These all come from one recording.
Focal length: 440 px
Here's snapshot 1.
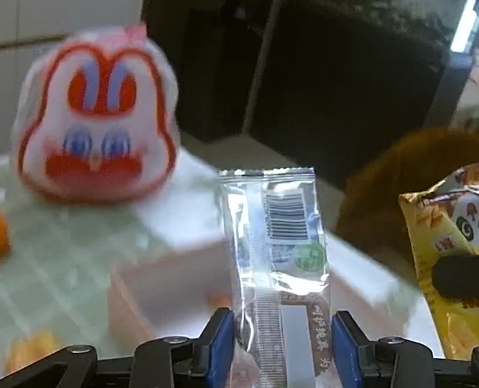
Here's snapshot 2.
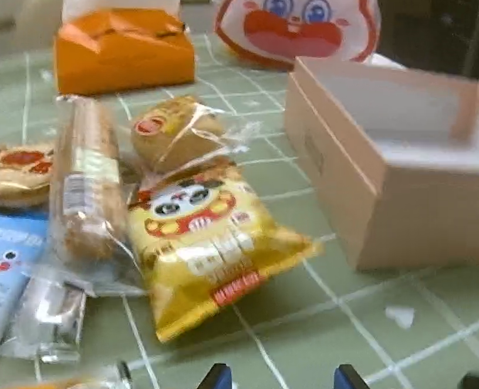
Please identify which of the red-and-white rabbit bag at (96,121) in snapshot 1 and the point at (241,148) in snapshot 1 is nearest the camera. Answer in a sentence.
That's the red-and-white rabbit bag at (96,121) in snapshot 1.
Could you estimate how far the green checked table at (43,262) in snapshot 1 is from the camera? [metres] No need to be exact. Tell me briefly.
Roughly 0.44m.
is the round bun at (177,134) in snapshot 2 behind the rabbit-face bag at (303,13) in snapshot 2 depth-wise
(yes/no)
No.
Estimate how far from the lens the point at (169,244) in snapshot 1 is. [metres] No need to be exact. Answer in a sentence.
Its depth is about 0.51m.
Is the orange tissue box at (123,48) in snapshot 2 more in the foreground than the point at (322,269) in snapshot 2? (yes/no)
No.
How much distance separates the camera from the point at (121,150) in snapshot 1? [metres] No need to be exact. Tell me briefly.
0.52m or so.
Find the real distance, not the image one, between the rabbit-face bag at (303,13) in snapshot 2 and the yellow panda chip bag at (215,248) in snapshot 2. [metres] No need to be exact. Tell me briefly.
Straight line: 0.41m.
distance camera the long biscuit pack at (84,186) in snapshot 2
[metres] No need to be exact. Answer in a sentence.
Its depth is about 0.21m.
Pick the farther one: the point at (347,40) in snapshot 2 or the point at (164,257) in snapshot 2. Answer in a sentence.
The point at (347,40) in snapshot 2 lies farther out.
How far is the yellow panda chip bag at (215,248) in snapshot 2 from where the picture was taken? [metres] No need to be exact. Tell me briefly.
About 0.20m.
